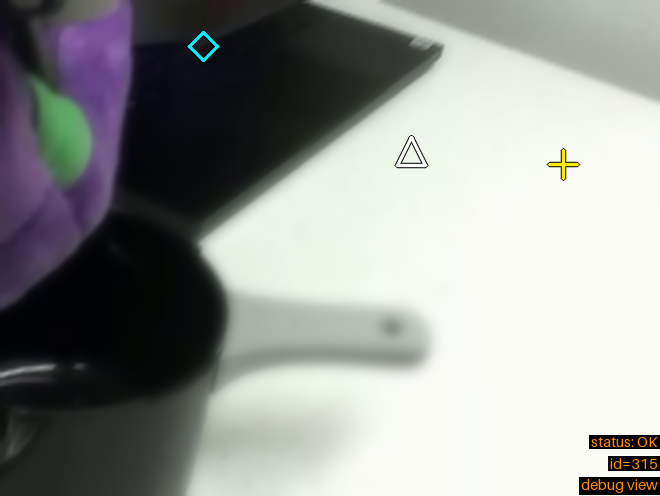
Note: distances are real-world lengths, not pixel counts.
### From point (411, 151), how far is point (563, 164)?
Roughly 100 mm in a straight line.

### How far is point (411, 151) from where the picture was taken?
That's 636 mm.

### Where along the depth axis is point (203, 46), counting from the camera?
Approximately 695 mm.

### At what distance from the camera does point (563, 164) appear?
The depth is 662 mm.

